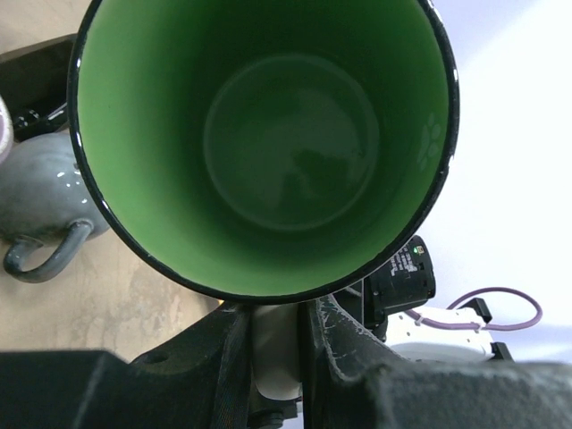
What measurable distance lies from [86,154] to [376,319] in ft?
0.971

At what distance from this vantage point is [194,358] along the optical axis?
0.074 meters

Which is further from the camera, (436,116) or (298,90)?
(298,90)

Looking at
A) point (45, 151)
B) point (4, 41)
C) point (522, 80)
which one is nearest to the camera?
point (45, 151)

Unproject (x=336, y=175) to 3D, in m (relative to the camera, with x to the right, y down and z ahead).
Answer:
(0.022, -0.016, 0.163)

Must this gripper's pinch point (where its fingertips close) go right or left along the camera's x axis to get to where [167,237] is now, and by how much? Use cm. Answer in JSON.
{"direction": "left", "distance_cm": 3.5}

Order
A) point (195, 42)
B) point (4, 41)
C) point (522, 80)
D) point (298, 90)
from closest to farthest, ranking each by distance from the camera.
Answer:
point (195, 42), point (298, 90), point (4, 41), point (522, 80)

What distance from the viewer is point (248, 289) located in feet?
0.343

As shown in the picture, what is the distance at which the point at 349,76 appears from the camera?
6.00 inches

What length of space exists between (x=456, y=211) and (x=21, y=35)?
0.770 m

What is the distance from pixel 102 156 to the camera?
110 millimetres

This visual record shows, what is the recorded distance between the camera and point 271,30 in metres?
0.147

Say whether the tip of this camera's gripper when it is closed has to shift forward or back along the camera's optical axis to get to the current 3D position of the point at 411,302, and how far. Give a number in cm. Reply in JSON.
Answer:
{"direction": "forward", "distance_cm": 17.6}

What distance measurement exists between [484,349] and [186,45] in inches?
17.70

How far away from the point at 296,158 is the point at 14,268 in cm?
27.2

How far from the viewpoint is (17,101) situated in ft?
1.199

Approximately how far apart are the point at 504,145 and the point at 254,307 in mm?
824

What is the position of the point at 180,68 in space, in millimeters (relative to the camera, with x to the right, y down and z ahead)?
(-38, -52, 140)

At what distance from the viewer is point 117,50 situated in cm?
11.3

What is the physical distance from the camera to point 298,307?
0.361ft

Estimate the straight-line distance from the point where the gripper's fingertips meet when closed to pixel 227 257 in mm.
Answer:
31

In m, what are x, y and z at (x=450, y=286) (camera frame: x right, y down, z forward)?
(0.366, 0.160, 0.830)

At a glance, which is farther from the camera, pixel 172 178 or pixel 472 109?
pixel 472 109

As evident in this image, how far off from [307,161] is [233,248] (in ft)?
0.174

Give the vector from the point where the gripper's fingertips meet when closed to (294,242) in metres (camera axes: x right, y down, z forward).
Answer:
(0.003, -0.015, 0.007)

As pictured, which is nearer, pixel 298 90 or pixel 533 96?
pixel 298 90

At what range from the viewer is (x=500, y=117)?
76.0 cm
